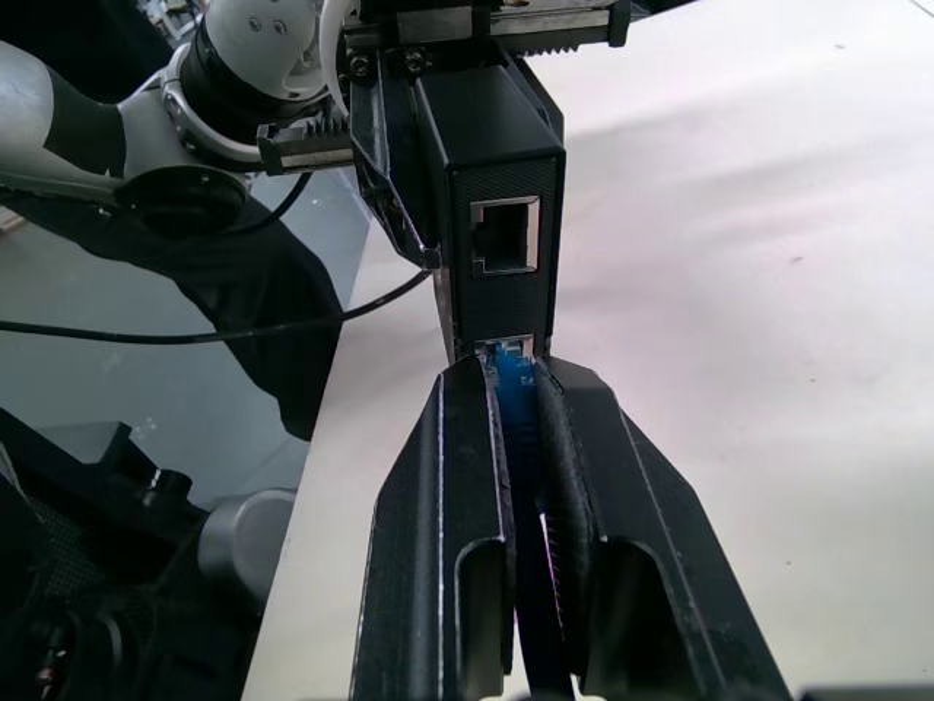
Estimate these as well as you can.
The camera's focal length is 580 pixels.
Q: From where this photo was taken, how far away is the small black box?
1) 5 cm 2) 2 cm 3) 10 cm
A: 3) 10 cm
Q: Would you mind estimating how wide the small black box is?
1) 2 cm 2) 5 cm 3) 1 cm 4) 10 cm
A: 1) 2 cm
Q: Need to know how long the small black box is before moving on.
1) 5 cm 2) 3 cm 3) 10 cm
A: 1) 5 cm
